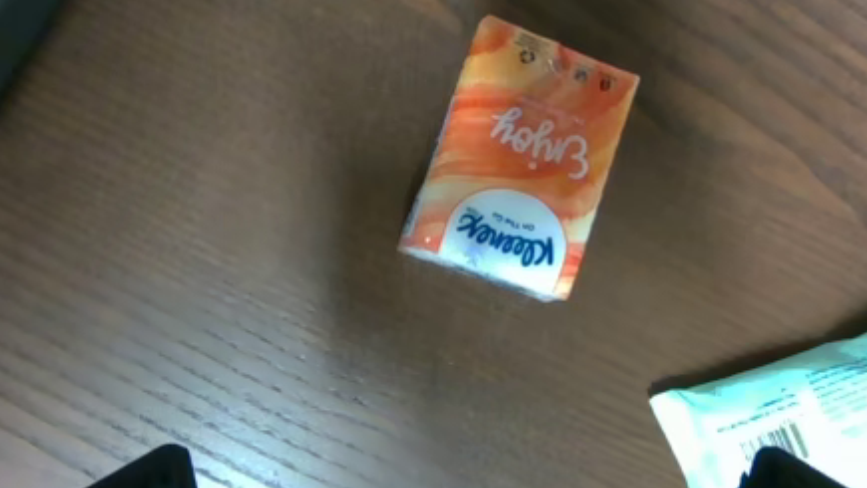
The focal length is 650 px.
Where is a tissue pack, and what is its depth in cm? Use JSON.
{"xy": [523, 160], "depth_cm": 19.2}
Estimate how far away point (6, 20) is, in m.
0.173
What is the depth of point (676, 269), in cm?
22.6
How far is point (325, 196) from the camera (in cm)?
21.1
